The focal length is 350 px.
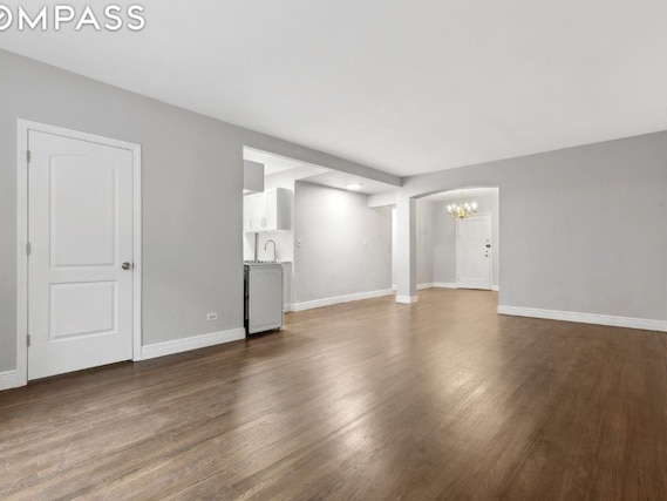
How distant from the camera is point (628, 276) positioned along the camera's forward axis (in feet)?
16.1

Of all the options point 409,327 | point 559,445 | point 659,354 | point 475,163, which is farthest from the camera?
point 475,163

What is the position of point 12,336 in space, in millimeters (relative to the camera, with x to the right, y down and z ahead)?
(-2526, 673, 2750)

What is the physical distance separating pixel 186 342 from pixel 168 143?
2112 millimetres

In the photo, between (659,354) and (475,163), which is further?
(475,163)

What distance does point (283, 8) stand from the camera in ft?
7.45

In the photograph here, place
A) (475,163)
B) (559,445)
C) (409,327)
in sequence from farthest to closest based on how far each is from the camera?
(475,163) → (409,327) → (559,445)

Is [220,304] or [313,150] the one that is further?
[313,150]

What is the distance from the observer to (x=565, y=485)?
5.26 ft

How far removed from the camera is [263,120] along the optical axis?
13.6 ft

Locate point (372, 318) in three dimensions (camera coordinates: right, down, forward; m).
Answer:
(0.61, 1.08, 5.66)

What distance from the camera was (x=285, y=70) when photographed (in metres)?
3.05

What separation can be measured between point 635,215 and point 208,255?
5.60 metres

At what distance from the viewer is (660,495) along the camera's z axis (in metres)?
1.54

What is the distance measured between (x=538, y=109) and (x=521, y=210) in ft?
7.30

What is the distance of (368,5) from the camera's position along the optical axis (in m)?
2.25

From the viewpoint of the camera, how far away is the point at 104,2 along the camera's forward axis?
225 cm

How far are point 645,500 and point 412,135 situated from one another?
412 cm

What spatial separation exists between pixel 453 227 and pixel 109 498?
1025cm

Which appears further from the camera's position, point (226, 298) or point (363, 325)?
point (363, 325)

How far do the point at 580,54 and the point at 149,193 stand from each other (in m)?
3.99

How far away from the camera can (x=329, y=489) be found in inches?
61.1

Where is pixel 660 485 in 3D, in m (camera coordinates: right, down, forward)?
(1.46, 1.05, 1.61)
